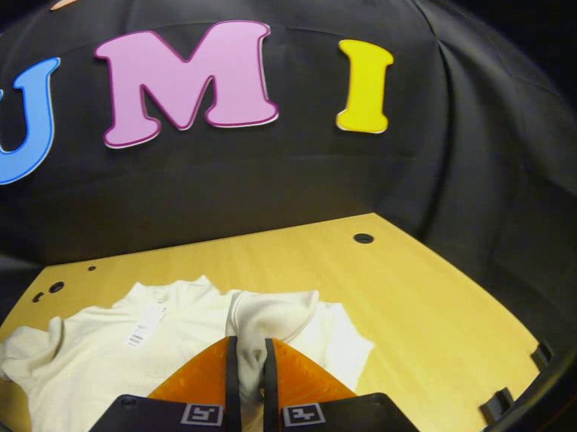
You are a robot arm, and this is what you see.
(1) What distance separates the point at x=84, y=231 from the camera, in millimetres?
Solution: roughly 461mm
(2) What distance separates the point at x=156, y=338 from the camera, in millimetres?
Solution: roughly 297mm
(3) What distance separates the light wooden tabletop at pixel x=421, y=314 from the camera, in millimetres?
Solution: roughly 347mm
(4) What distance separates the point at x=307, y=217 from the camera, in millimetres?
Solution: roughly 684mm
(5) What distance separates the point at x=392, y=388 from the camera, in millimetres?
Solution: roughly 217mm
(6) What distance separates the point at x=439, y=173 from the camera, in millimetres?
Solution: roughly 694mm
